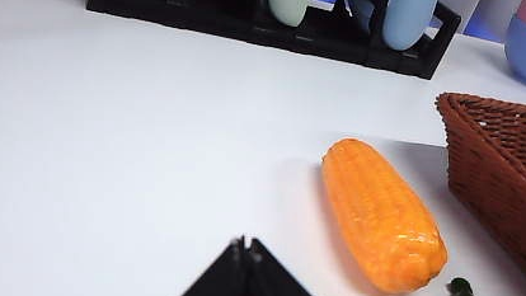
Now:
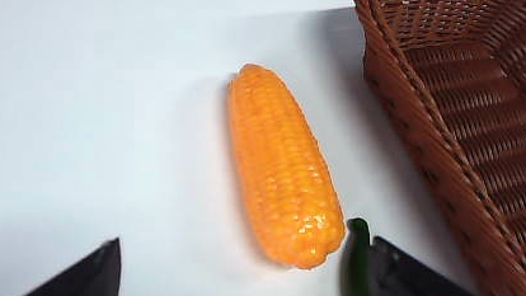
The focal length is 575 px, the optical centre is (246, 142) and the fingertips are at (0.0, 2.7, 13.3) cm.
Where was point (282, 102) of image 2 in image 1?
[375, 153]
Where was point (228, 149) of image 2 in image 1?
[321, 205]
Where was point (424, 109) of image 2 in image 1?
[517, 172]
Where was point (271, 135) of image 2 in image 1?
[366, 170]
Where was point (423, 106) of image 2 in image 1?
[515, 170]
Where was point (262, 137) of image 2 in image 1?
[357, 173]
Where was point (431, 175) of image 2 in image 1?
out of view
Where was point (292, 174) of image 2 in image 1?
[389, 192]
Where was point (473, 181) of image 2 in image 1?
out of view
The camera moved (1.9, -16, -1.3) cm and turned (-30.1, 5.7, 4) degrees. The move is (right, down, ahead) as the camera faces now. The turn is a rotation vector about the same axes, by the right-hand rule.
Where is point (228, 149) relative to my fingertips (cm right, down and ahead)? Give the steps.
Same point in image 1: (321, 205)
Lens distortion: small
Corrected for the turn = (321, 205) rotated by (30.1, -5.7, -4) degrees = (259, -115)
Parallax in y = -115 - 149 = -264 px
Pixels from centre = -115 - 142 = -257 px
Depth = (focal length * move down - pixels from centre * move ahead) / parallax = (575 * (-16) - (-257) * (-1.3)) / (-264) = (-9200 - 334.1) / (-264) = -9534.1 / (-264) = 36.1 cm
Right of the camera = (x - centre x) * depth / focal length = (228 - 246) * 36.1 / 575 = -1.1 cm
Down from the camera = (y - centre y) * depth / focal length = (149 - 142) * 36.1 / 575 = 0.4 cm
From the fingertips = (right, down, depth) - fingertips = (-1.1, 0.4, 36.1) - (0.0, 2.7, 13.3) = (-1.1, -2.3, 22.8) cm
Would the fingertips close on that exact spot? no
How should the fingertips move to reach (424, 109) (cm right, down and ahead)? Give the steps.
Same point in image 1: (517, 172)
Lens distortion: small
Corrected for the turn = (517, 172) rotated by (30.1, -5.7, -4) degrees = (469, -166)
Parallax in y = -166 - 109 = -275 px
Pixels from centre = -166 - 142 = -308 px
Depth = (focal length * move down - pixels from centre * move ahead) / parallax = (575 * (-16) - (-308) * (-1.3)) / (-275) = (-9200 - 400.4) / (-275) = -9600.4 / (-275) = 34.9 cm
Right of the camera = (x - centre x) * depth / focal length = (424 - 246) * 34.9 / 575 = 10.8 cm
Down from the camera = (y - centre y) * depth / focal length = (109 - 142) * 34.9 / 575 = -2.0 cm
From the fingertips = (right, down, depth) - fingertips = (10.8, -2.0, 34.9) - (0.0, 2.7, 13.3) = (10.8, -4.7, 21.6) cm
Would the fingertips close on that exact spot? no
